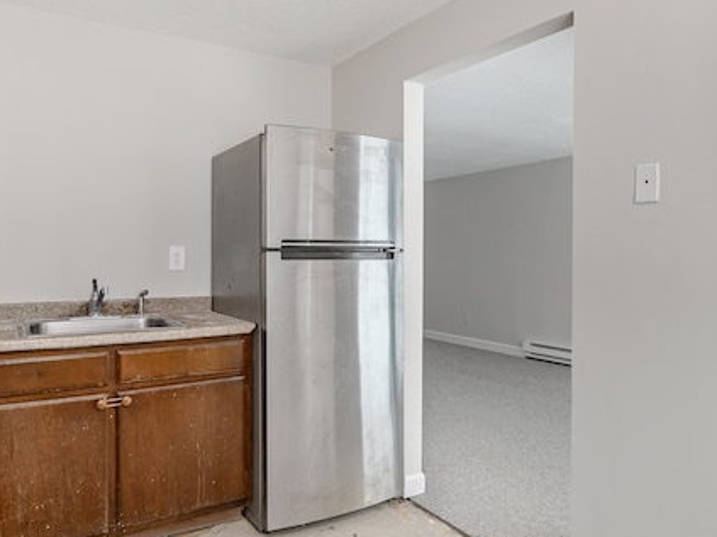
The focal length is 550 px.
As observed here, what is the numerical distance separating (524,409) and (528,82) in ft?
7.71

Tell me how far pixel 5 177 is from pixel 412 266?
6.24ft

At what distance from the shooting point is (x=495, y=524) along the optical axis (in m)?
2.39

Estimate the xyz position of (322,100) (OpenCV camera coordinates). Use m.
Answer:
(-0.21, -0.99, 3.21)

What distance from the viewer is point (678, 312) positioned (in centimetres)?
162

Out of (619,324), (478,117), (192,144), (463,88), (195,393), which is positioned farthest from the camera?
(478,117)

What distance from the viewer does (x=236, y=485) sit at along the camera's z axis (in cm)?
232

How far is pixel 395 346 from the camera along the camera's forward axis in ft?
8.36

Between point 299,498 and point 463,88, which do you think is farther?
point 463,88

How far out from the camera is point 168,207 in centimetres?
273

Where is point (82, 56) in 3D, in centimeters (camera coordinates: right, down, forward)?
(-130, -99, 250)

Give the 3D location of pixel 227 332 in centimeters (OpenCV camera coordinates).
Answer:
(-55, 27, 226)

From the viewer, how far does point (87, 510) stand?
78.4 inches

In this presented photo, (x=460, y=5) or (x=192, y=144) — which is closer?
(x=460, y=5)

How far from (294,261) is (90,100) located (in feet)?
4.22

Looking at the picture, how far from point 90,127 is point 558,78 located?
8.88ft

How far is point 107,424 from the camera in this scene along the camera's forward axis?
2.02m

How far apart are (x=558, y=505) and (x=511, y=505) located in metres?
0.21

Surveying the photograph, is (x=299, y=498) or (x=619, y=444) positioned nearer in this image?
(x=619, y=444)

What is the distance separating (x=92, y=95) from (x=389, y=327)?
1776 mm

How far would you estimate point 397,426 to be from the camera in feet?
8.44

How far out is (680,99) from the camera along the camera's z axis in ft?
5.28

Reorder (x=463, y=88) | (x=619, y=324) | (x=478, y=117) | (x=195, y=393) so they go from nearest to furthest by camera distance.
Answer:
(x=619, y=324)
(x=195, y=393)
(x=463, y=88)
(x=478, y=117)
